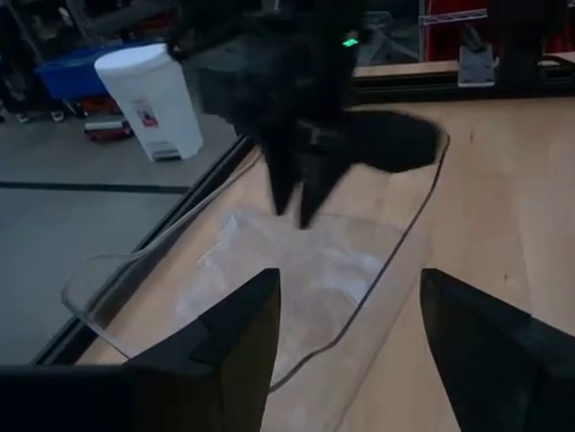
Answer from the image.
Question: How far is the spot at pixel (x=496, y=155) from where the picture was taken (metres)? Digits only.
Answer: 0.435

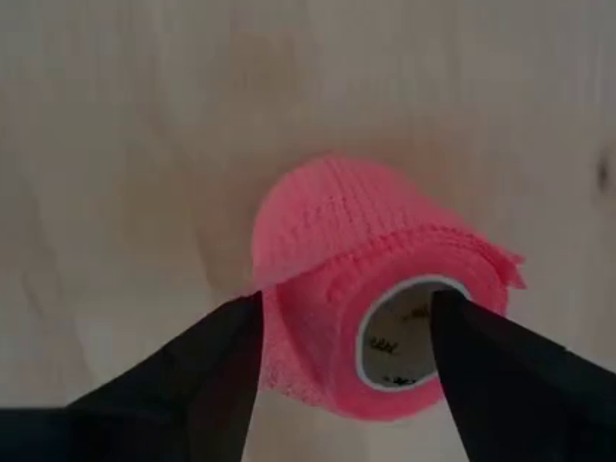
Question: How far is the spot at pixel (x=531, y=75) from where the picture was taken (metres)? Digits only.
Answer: 0.148

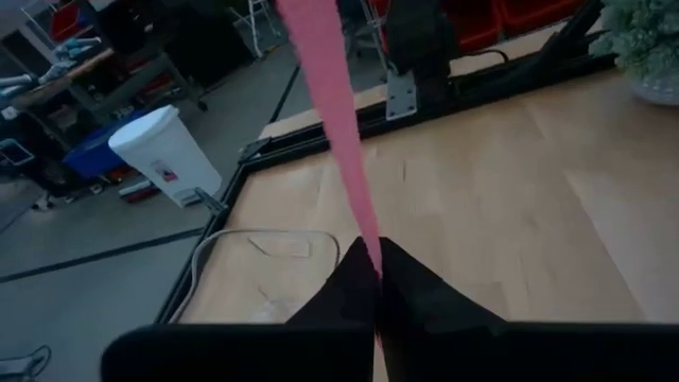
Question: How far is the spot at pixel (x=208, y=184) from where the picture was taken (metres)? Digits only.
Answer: 2.337

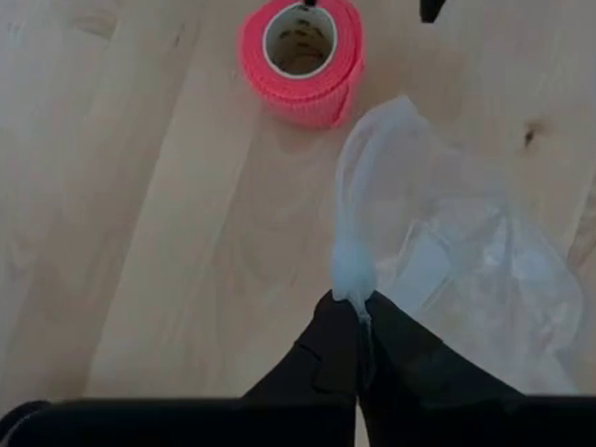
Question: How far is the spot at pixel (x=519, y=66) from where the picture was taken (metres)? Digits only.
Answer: 0.229

